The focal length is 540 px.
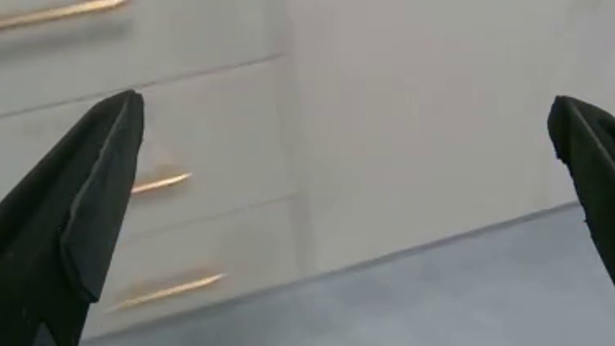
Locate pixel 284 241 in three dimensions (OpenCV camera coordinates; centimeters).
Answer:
(-3.7, 10.5, 85.3)

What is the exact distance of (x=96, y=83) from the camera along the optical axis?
1.766ft

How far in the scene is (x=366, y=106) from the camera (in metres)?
0.687

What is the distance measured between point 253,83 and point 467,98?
0.310m

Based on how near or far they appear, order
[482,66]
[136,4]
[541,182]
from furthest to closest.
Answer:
[541,182] > [482,66] > [136,4]

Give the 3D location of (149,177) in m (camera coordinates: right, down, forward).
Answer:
(-0.192, 0.004, 0.654)

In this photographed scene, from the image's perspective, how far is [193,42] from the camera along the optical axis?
21.17 inches

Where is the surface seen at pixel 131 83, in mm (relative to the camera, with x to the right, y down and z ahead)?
(-182, -93, 549)

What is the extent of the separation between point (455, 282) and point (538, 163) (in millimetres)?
260

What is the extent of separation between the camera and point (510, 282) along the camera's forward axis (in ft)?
3.238

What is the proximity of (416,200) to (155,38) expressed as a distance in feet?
1.708

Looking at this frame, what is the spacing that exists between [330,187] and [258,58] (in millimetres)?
267

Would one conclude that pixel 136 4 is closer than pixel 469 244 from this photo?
Yes

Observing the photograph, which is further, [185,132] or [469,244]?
[469,244]

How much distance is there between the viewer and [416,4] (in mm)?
585

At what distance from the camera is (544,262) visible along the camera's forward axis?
39.58 inches

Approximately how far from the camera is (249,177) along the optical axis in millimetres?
713

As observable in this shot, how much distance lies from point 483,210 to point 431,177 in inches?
6.97

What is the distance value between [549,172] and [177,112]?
0.660m

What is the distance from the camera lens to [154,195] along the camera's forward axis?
2.236ft

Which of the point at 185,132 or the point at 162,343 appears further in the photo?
the point at 162,343

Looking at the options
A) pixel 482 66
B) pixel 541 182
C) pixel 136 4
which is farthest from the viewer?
pixel 541 182

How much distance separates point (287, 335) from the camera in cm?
95.4
